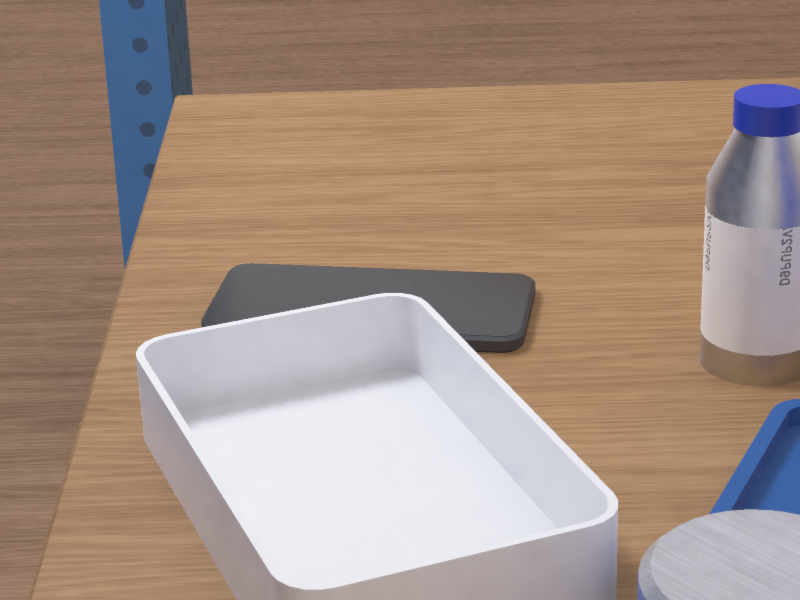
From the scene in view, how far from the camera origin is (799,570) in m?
0.678

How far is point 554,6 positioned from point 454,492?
283.8 cm

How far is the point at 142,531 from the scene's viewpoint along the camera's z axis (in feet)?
2.559

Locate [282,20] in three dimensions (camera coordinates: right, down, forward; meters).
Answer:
(-0.206, -0.490, 3.529)

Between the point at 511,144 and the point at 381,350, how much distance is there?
0.968ft

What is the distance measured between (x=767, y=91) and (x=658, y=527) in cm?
19.9

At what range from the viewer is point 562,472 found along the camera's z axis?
75.2 centimetres

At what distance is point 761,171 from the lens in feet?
2.749

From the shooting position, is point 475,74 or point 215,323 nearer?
point 215,323

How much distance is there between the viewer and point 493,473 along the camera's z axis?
0.806 metres

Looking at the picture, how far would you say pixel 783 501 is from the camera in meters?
0.780

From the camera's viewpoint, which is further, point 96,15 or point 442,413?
point 96,15

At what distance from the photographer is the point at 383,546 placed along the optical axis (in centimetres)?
75.9

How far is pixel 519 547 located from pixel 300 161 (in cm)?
48.3

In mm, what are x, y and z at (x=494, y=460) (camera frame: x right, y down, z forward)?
(38, 65, 816)

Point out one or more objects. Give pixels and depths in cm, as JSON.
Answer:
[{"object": "bottle", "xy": [754, 243], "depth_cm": 84.6}]

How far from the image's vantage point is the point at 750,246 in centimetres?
84.7

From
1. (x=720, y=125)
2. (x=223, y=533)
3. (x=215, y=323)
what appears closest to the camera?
(x=223, y=533)
